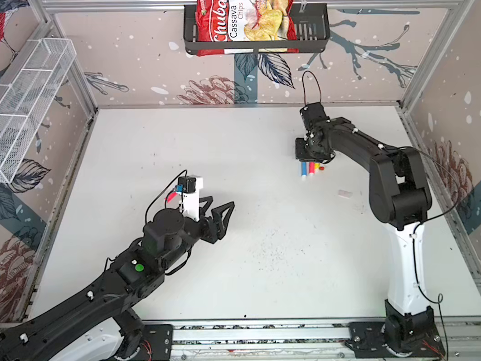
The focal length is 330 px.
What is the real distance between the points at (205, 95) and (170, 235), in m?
0.747
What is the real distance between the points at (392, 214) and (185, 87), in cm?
84.5
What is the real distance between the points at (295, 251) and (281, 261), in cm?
4.6
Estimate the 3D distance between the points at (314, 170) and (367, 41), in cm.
46.1
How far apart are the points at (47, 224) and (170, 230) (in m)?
0.613
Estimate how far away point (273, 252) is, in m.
0.884
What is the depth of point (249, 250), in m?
0.883
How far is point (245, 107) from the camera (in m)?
1.265
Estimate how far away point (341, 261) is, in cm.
89.1
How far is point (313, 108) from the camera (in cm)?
88.6
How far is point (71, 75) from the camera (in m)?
1.138
